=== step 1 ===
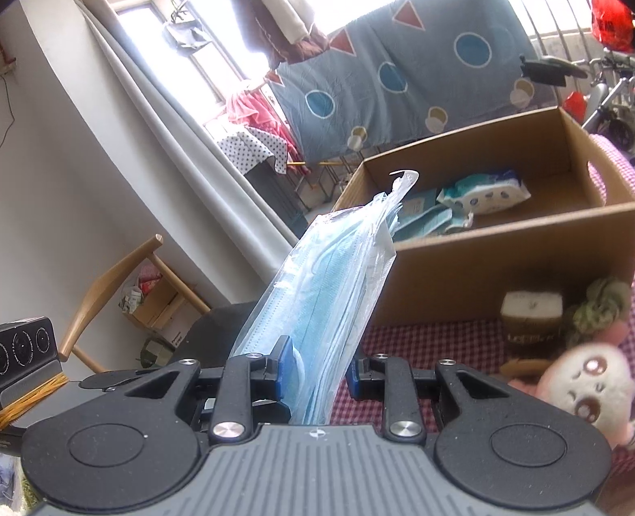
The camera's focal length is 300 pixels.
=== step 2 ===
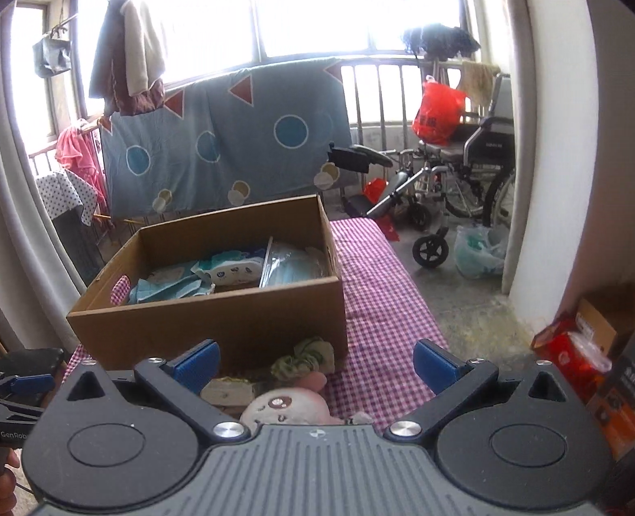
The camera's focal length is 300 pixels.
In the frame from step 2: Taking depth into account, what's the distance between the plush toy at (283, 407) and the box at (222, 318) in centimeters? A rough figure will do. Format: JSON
{"estimate_cm": 12}
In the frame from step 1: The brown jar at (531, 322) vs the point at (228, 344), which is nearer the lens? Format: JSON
{"estimate": "brown jar at (531, 322)"}
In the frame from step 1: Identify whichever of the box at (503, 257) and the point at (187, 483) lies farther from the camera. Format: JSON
{"estimate": "box at (503, 257)"}
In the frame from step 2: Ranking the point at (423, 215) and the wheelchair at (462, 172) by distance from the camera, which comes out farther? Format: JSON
{"estimate": "point at (423, 215)"}
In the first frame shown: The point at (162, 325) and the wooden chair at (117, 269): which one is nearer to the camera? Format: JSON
{"estimate": "wooden chair at (117, 269)"}
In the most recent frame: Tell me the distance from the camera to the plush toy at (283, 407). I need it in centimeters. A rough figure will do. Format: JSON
{"estimate_cm": 22}
